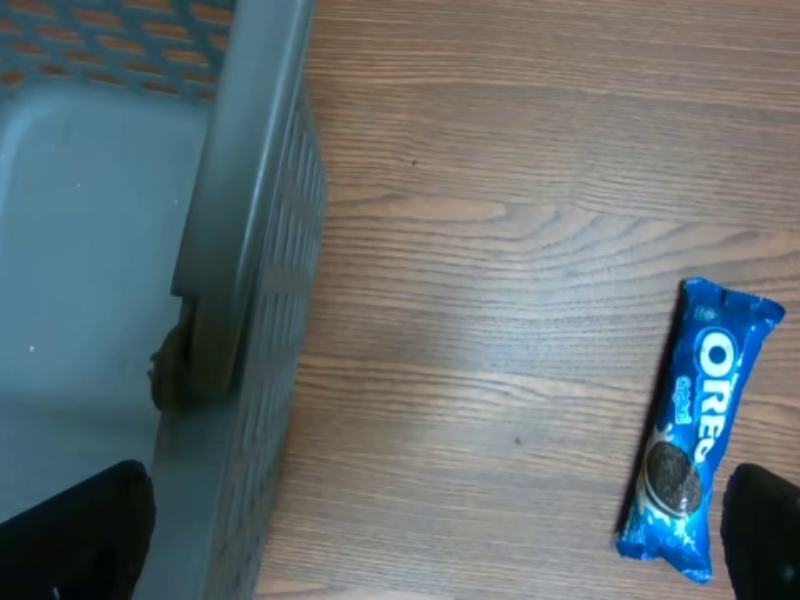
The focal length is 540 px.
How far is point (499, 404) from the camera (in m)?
0.389
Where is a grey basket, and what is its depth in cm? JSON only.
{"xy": [70, 99], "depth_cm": 38.0}
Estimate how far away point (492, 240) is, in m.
0.392
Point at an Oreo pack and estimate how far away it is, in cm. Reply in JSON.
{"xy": [730, 319], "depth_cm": 36.2}
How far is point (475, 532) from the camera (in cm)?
38.7
